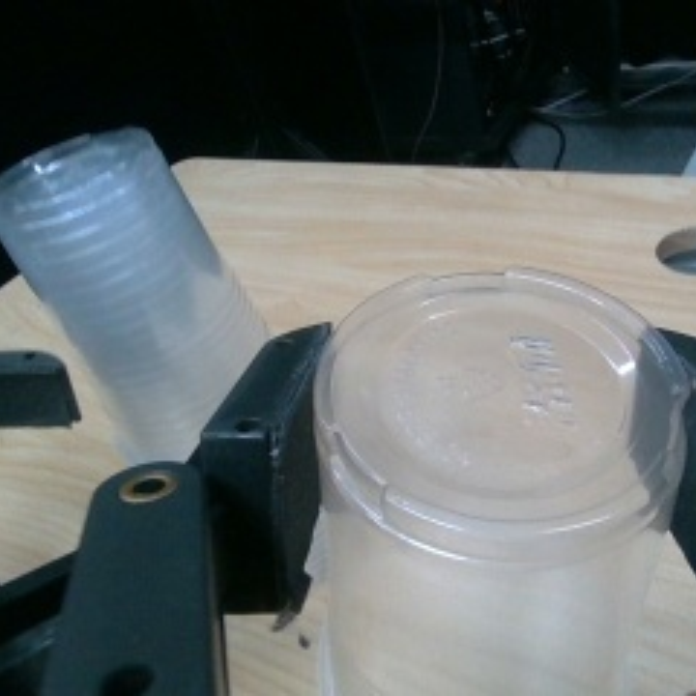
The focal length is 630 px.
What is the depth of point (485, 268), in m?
0.411
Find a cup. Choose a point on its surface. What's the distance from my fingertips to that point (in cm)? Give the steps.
Where the fingertips would meet: pixel (472, 384), depth: about 11.2 cm
Cup: pixel (503, 384), depth: about 8.4 cm
Ahead = object depth - fingertip depth = 8.4 - 11.2 = -2.8 cm
Right of the fingertips: about 0.2 cm
Down from the fingertips: about -0.2 cm
Straight-line distance = sqrt(ahead^2 + right^2 + down^2) = sqrt((-2.8)^2 + 0.2^2 + (-0.2)^2) = 2.8 cm
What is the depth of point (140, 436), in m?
0.205
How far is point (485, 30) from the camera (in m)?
1.701
